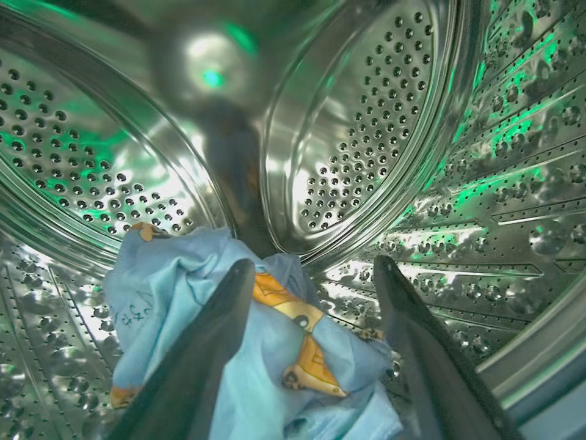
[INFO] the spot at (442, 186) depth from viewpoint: 29.4 cm
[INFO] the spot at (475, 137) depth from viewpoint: 26.4 cm
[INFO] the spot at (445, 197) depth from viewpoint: 28.9 cm
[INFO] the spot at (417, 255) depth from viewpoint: 29.9 cm
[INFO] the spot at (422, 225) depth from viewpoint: 30.6 cm
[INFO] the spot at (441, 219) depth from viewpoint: 28.7 cm
